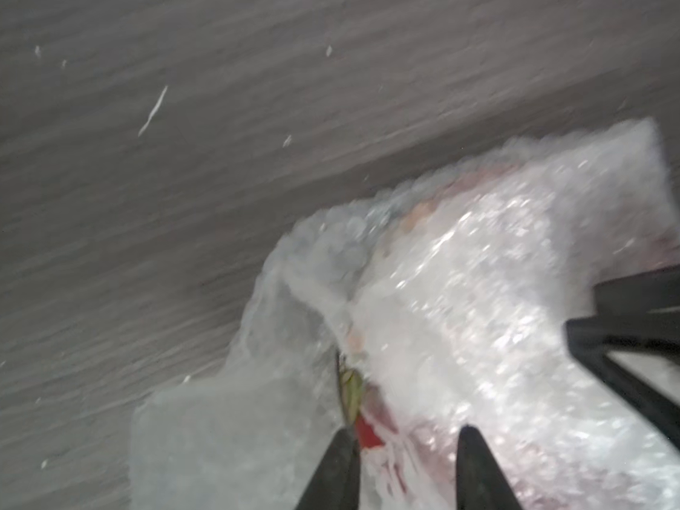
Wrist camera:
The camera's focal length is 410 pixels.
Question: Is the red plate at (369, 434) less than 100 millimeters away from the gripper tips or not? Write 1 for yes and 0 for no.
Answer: 1

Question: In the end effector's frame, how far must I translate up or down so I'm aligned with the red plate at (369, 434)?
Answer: 47 millimeters down

